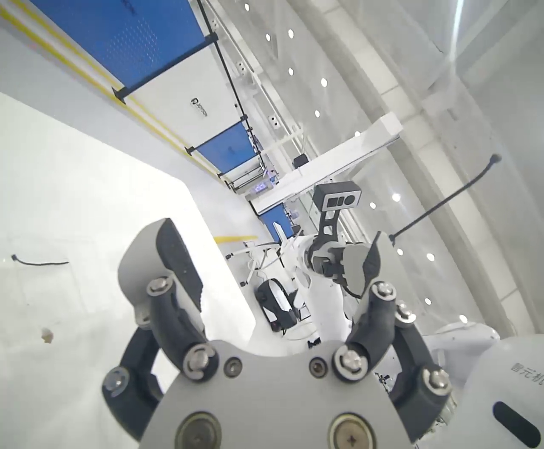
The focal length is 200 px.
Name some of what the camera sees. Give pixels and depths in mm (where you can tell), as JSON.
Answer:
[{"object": "short black strip", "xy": [35, 264]}, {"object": "white wall panel", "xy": [187, 111], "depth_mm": 2446}]

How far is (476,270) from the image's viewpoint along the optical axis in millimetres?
4122

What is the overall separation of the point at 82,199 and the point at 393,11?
596.4 centimetres

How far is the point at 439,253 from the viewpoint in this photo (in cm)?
494.2

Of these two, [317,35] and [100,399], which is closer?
[100,399]

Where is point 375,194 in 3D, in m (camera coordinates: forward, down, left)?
(5.978, -0.877, -2.921)

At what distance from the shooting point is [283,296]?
2.91 meters

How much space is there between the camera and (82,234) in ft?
0.92

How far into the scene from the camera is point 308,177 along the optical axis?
15.692 ft

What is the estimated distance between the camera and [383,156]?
17.950ft

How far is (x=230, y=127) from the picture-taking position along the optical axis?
308.6 cm

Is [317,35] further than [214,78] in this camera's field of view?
Yes

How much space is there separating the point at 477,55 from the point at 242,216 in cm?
526.5

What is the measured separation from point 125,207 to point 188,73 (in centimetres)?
234.1

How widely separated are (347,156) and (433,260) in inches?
134.90

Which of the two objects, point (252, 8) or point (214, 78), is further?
point (252, 8)

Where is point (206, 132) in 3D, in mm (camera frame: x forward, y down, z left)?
(2934, -1343, 1029)

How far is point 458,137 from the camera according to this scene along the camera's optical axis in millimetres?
4164
